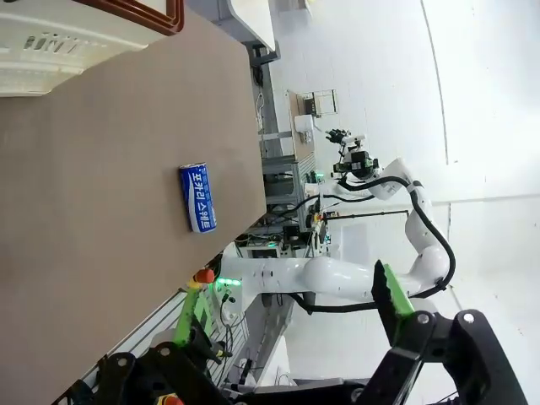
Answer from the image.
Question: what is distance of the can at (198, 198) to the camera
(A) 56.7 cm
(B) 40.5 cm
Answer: (A)

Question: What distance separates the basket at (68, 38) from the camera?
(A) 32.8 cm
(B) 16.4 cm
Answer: (B)

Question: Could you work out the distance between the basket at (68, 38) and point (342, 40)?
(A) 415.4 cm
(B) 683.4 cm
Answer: (A)

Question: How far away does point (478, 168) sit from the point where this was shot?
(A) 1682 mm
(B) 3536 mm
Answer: (B)

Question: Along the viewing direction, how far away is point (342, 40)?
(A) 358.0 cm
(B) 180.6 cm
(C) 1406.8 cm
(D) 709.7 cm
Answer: (A)

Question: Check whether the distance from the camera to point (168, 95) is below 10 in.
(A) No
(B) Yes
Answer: (A)

